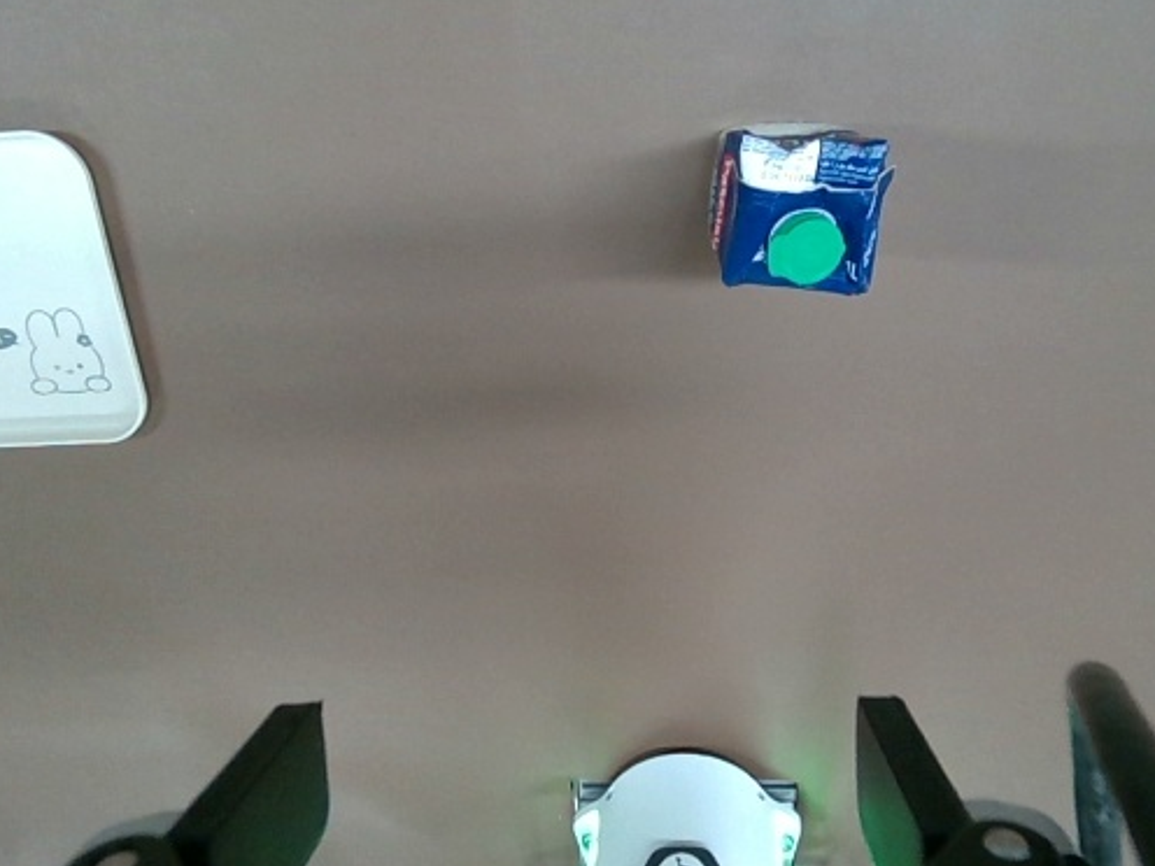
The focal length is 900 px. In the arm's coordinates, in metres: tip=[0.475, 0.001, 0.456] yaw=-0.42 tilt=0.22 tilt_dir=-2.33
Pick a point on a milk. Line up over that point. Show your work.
Milk: pixel (804, 213)
Spot straight below the gripper: (678, 252)
Error right in the image: about 0.060 m
Error up in the image: about 0.054 m
Image right, in the arm's axes = (cos(yaw), sin(yaw)) = (cos(-0.42), sin(-0.42)) = (0.913, -0.408)
Image up, in the arm's axes = (-sin(yaw), cos(yaw)) = (0.408, 0.913)
Move = error right * image right + error up * image up = 0.060 * (0.913, -0.408) + 0.054 * (0.408, 0.913) = (0.077, 0.025) m
Goal = tip + move = (0.475, 0.001) + (0.077, 0.025) = (0.552, 0.026) m
Length of the move = sqrt(0.077^2 + 0.025^2) = 0.081 m
Lined up before the move (within 0.02 m)? 0.081 >= 0.02, so no
